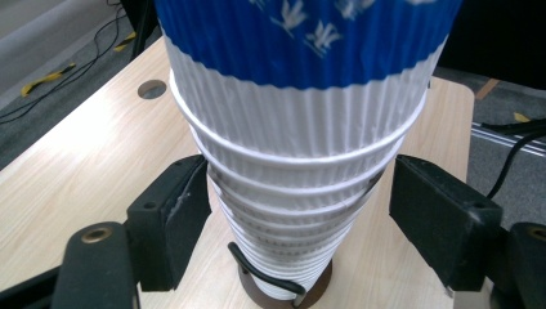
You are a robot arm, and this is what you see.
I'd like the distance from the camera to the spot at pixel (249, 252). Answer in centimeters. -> 17.6 cm.
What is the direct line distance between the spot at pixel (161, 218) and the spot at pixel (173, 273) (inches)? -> 0.6 in.
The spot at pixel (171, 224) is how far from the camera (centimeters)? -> 7.1 cm.
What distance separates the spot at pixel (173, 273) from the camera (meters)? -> 0.072 m.
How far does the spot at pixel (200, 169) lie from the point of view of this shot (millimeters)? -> 88 mm.
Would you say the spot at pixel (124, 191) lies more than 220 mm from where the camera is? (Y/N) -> Y.
